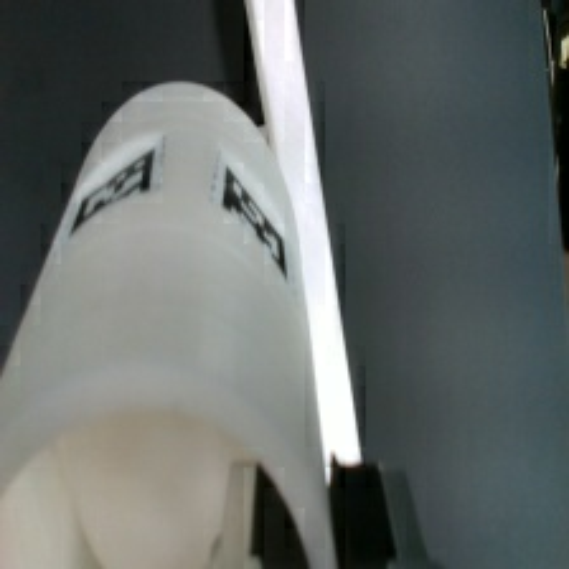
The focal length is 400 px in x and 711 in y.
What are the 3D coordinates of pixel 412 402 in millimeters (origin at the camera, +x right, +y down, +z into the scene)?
(81, 45, 261)

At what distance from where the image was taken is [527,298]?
269 mm

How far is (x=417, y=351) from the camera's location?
0.259 metres

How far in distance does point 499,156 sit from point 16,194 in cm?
28.2

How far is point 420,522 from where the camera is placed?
271 millimetres

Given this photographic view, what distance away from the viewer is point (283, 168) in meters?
0.205

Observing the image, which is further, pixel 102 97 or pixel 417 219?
pixel 417 219

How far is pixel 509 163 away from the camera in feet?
0.848

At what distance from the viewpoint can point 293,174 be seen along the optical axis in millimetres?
206

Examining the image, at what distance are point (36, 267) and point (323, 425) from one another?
16.4cm

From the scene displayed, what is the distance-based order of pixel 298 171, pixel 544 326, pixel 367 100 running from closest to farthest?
pixel 298 171 < pixel 367 100 < pixel 544 326

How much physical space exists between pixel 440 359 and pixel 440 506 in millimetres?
58

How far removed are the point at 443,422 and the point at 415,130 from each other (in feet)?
0.359

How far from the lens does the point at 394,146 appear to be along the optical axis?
0.245m

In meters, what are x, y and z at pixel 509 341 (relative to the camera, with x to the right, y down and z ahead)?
(0.148, 0.023, 0.269)

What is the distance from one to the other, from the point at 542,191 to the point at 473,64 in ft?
0.226

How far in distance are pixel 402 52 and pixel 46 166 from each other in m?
0.203

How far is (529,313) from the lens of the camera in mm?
270

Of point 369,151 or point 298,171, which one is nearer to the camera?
point 298,171

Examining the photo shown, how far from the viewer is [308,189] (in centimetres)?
20.8

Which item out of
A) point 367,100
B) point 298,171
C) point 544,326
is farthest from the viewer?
point 544,326

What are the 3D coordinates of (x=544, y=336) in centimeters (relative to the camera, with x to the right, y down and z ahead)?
(17.4, 2.2, 27.4)
